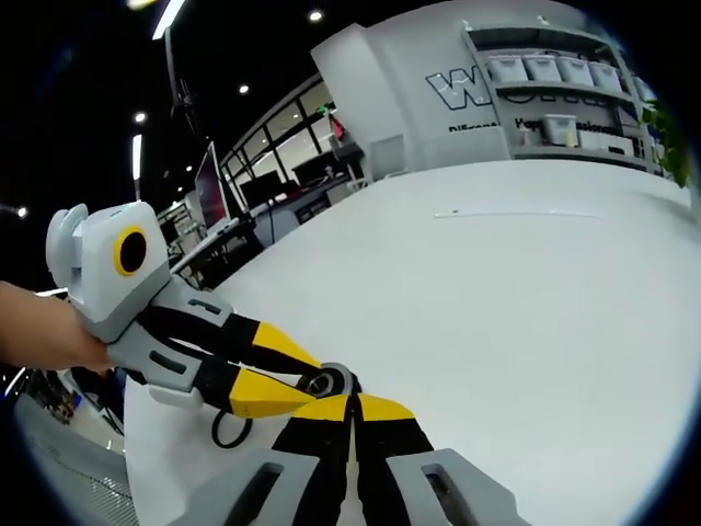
The point at (342, 287) has a depth from the camera of 10.7in.
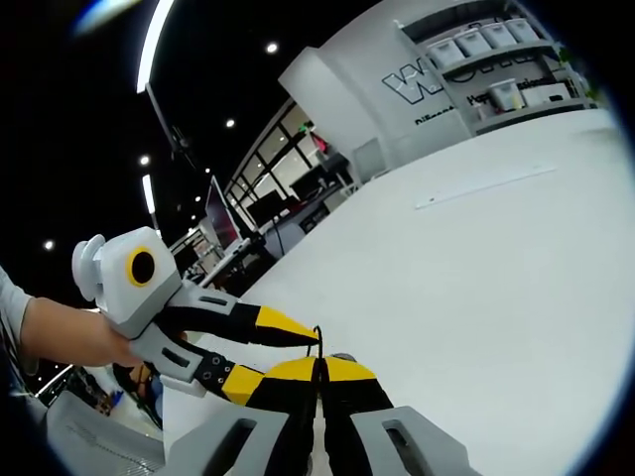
The point at (299, 217) has a depth from the camera of 84.3in.
